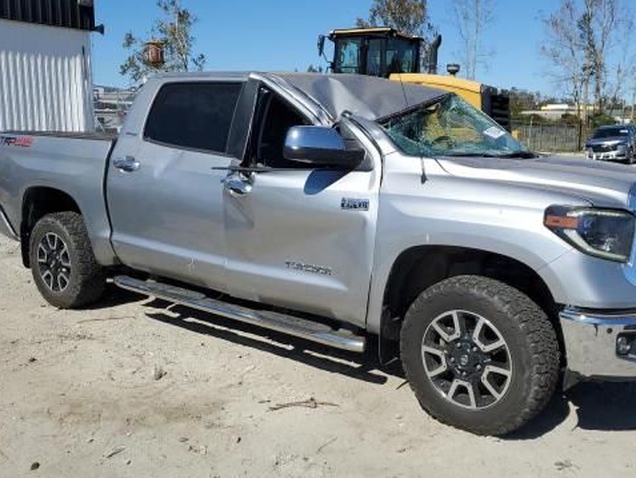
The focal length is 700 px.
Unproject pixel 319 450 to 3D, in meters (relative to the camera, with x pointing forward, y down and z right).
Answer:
(3.64, 1.10, 0.01)

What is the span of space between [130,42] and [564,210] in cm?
2952

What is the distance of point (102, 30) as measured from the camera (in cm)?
1857

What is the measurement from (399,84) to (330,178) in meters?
1.19

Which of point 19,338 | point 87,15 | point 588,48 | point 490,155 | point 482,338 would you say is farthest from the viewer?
point 588,48

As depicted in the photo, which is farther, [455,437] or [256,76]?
[256,76]

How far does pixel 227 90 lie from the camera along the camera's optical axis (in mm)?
4854

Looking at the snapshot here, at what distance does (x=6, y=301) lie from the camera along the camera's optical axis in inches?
251

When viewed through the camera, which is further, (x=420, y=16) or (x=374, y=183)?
(x=420, y=16)

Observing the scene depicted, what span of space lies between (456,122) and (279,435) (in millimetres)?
2363

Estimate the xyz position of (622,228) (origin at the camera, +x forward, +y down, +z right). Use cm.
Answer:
(327, -5, 145)

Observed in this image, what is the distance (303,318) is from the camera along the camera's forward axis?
462 cm

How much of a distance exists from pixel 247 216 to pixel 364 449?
1.64 metres

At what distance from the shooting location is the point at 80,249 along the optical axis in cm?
574

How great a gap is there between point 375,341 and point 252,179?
1661mm

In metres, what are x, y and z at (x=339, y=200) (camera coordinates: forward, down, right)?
(4.02, -0.22, 0.12)

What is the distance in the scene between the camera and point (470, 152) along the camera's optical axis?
14.2 ft

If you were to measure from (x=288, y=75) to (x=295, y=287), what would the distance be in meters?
1.41

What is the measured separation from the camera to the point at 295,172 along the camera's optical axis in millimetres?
4270

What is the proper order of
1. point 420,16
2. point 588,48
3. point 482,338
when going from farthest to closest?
1. point 588,48
2. point 420,16
3. point 482,338

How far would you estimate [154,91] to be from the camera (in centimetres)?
537

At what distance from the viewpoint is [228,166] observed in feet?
15.1

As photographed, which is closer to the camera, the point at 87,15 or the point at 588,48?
the point at 87,15
